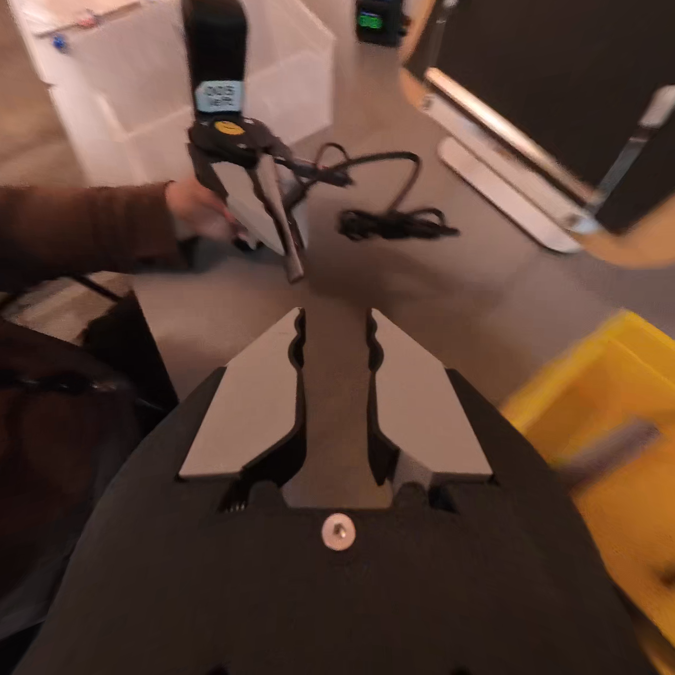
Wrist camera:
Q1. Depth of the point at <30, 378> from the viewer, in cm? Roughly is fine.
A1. about 34 cm

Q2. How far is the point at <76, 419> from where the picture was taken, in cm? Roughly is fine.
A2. about 36 cm

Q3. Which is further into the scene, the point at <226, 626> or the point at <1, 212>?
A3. the point at <1, 212>

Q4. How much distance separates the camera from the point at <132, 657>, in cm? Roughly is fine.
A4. about 4 cm

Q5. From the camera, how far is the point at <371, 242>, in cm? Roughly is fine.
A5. about 36 cm

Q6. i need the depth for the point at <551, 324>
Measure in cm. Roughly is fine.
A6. about 31 cm

